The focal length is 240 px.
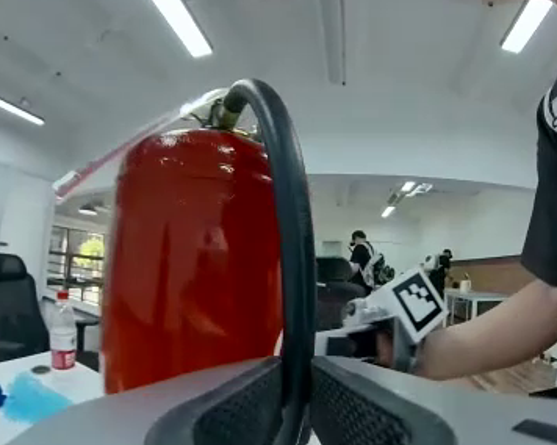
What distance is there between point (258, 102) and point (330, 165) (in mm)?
2821

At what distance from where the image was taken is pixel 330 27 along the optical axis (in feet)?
6.702

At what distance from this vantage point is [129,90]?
10.832 ft

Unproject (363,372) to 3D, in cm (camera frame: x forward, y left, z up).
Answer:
(8.1, -3.4, -6.1)

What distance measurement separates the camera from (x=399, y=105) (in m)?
2.655

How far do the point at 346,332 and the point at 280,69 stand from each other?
3.471 meters

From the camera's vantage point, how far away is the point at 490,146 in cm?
233.6

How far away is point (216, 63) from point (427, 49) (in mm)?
2646

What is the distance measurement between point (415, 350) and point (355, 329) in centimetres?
6.6

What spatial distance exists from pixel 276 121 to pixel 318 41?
3178 millimetres

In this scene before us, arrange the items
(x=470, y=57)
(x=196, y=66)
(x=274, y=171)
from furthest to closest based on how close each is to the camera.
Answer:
(x=196, y=66) → (x=470, y=57) → (x=274, y=171)

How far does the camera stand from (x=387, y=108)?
2.689 metres

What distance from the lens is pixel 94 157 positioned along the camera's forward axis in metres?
3.784

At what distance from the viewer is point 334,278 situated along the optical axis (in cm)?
131.9

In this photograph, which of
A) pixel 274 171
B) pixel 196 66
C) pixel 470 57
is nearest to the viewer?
pixel 274 171

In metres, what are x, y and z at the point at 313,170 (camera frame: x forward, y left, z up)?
(2.824, -0.421, 0.640)

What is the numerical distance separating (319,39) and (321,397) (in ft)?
10.007

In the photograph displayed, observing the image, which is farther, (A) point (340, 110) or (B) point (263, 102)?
(A) point (340, 110)

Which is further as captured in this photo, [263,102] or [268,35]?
[268,35]

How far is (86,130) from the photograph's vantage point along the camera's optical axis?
3935 millimetres

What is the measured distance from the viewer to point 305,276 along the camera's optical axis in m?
0.093

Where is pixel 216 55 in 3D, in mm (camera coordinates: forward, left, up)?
(2776, 828, 2201)
